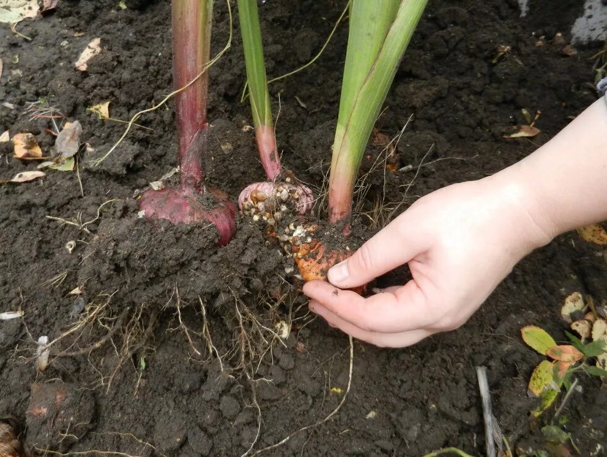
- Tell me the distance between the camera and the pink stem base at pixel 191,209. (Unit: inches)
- approx. 12.9 inches
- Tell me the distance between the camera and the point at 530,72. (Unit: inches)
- approx. 17.2 inches
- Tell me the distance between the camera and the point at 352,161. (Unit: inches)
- approx. 13.1 inches
